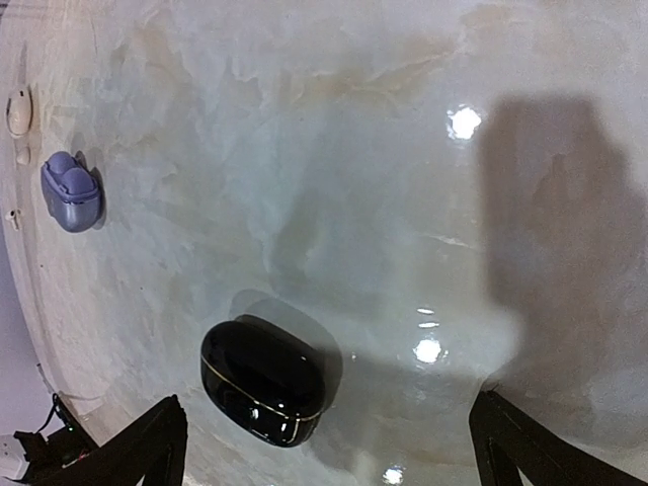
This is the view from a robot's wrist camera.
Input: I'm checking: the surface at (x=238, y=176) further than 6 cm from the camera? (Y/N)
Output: Y.
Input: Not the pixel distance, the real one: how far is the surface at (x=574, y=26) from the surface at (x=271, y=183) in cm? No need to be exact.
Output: 10 cm.
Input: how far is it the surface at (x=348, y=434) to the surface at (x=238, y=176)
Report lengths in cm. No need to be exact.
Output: 11 cm.
